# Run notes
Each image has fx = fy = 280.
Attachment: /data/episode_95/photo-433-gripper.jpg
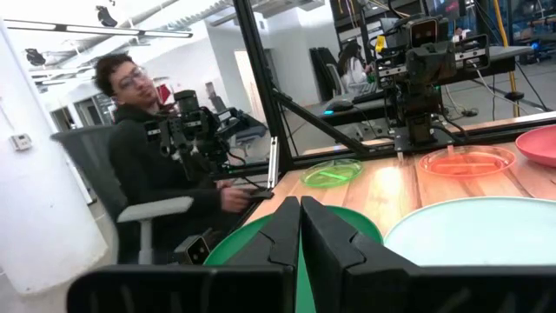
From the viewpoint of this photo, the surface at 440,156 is 62.0 cm away.
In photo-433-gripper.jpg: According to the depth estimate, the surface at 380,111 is 113.2 cm from the camera.
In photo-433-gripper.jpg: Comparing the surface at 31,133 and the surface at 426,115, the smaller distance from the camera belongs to the surface at 426,115.
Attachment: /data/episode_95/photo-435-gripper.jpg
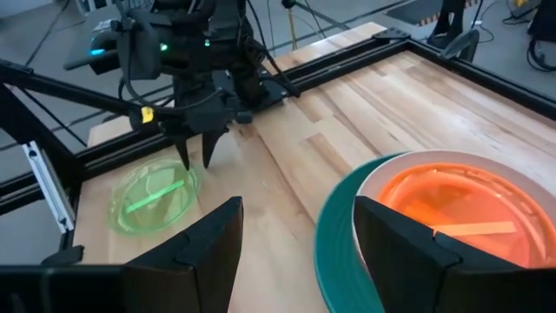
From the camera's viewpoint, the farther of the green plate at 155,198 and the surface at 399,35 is the surface at 399,35.
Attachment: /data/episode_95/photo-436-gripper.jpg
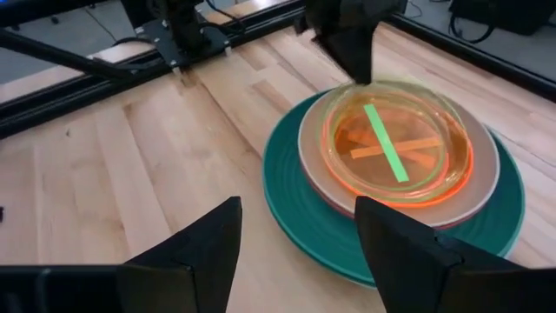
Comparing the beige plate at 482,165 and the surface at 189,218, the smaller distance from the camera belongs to the beige plate at 482,165.
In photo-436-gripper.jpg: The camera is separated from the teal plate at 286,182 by 30.5 cm.
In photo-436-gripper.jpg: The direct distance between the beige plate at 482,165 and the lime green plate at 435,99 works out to 9.5 cm.
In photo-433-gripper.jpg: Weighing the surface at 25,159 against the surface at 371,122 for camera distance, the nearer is the surface at 371,122.
